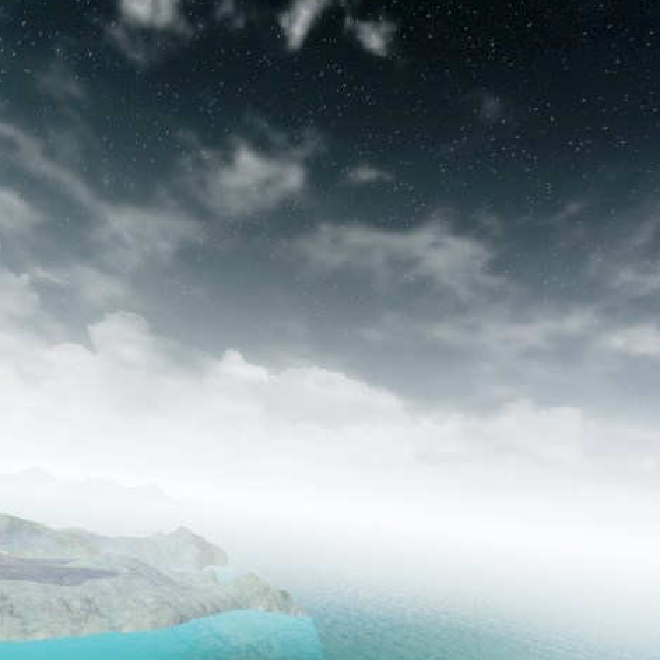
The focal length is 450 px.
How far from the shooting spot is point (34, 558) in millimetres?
54342

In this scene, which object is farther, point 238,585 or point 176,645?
point 238,585

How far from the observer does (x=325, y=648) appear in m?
75.7

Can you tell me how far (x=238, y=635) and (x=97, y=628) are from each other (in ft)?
62.0

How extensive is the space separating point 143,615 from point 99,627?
4.49m

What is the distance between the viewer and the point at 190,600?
158 ft

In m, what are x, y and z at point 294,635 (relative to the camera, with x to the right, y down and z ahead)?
(-4.64, 38.01, 52.21)

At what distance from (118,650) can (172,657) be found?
253 inches

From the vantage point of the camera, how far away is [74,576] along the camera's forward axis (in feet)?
145

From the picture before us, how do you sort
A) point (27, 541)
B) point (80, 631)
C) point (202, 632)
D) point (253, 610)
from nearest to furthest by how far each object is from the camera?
point (80, 631) → point (202, 632) → point (253, 610) → point (27, 541)

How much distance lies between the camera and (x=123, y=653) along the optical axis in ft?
118

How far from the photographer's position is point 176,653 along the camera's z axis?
40845mm

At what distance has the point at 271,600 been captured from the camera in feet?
180

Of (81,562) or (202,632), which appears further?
(81,562)

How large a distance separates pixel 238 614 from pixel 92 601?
18924 mm

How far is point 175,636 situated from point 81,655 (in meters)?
10.3

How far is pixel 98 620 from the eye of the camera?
38614mm

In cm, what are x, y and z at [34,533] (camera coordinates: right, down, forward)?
(-4371, 3020, 5996)

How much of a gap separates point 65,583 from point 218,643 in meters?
18.3

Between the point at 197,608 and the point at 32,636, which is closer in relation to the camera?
the point at 32,636

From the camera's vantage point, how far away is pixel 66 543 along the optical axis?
60.8 metres

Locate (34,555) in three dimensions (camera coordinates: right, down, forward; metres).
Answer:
(-40.57, 31.09, 55.42)

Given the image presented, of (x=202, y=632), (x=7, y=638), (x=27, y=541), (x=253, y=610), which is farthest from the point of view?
(x=27, y=541)
